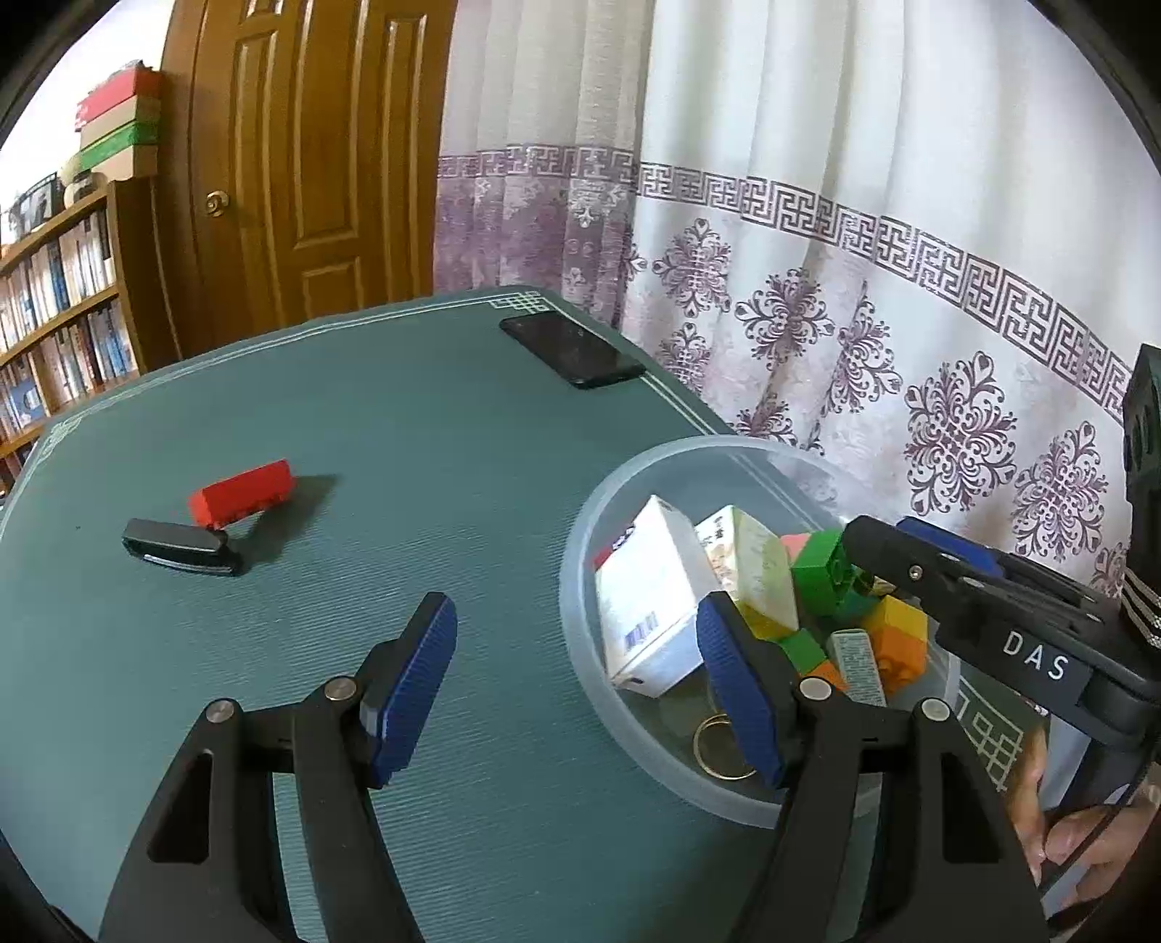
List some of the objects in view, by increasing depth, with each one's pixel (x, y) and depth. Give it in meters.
- white box: [650, 589], 0.162 m
- orange block: [901, 657], 0.166 m
- green block: [805, 654], 0.166 m
- white box: [750, 563], 0.175 m
- green block: [822, 574], 0.184 m
- red block: [219, 504], 0.187 m
- clear plastic bowl: [789, 489], 0.279 m
- black smartphone: [584, 359], 0.406 m

